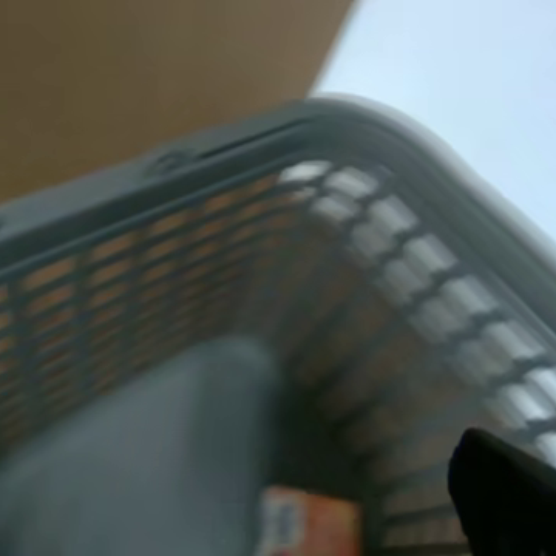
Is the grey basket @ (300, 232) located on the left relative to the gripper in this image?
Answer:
no
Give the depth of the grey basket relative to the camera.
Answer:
37.5 centimeters
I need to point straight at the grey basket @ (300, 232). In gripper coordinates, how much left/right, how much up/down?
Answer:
right by 6.8 centimeters and down by 6.2 centimeters
